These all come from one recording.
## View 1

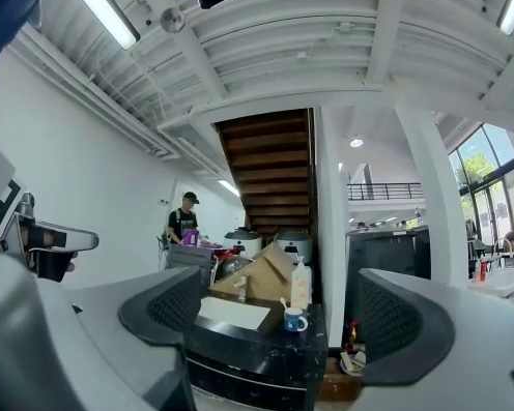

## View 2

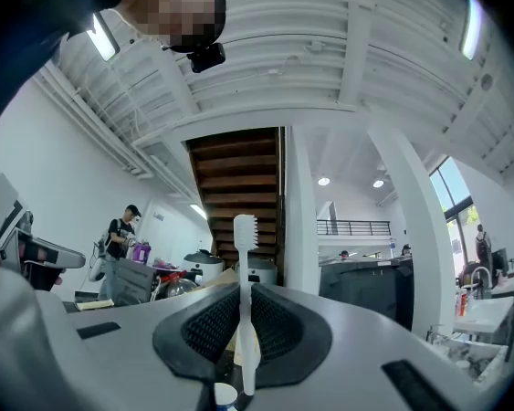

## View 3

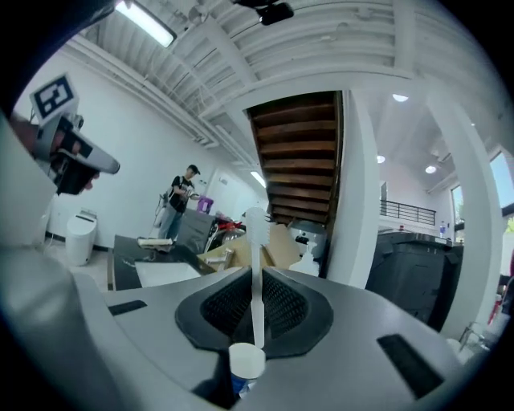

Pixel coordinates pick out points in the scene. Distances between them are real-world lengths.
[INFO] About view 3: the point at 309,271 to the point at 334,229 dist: 1.97 m
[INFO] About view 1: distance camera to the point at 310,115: 1.72 m
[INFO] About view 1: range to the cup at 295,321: 0.53 m
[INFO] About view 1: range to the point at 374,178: 5.82 m
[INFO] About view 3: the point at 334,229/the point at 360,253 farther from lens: the point at 334,229
